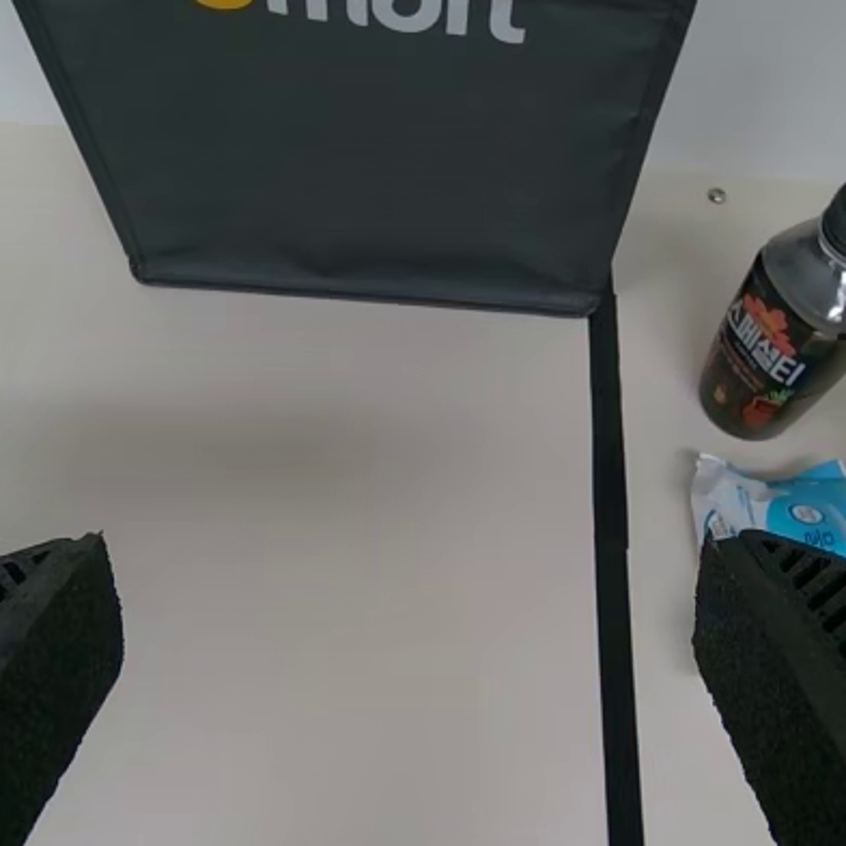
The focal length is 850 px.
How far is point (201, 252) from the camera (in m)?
0.498
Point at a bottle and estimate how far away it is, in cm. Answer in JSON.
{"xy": [823, 289], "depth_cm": 40.1}
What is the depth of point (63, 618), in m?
0.098
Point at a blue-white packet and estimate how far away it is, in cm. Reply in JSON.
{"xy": [808, 509], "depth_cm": 42.6}
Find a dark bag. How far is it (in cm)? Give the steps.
Position in the image: (377, 143)
Edge pixels: (82, 150), (644, 150)
Span in the image = 644 - 82 = 562 px
Real span: about 28.5 cm
Distance from the camera = focal length * real span / span in the image = 850 * 28.5 / 562 = 43.1 cm
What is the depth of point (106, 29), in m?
0.368
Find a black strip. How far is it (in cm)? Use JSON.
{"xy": [608, 429], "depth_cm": 50.5}
